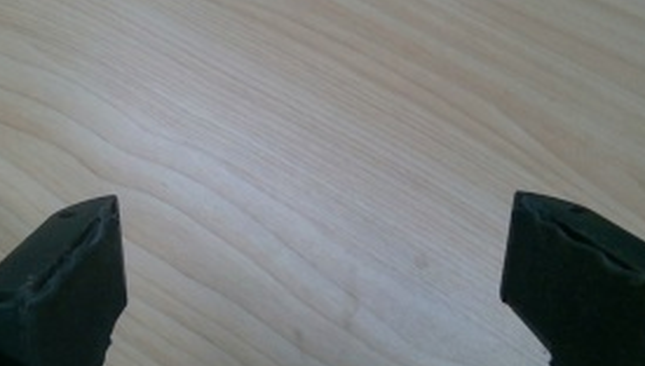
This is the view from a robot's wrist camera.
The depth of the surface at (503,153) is 0.219 meters.
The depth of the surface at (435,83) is 0.234 meters.
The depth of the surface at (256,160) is 0.202 meters.
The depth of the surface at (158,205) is 0.186 meters.
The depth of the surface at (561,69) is 0.248 meters.
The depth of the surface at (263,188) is 0.196 meters.
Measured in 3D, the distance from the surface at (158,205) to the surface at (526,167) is 0.148 meters.
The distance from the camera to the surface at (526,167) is 0.217 meters.
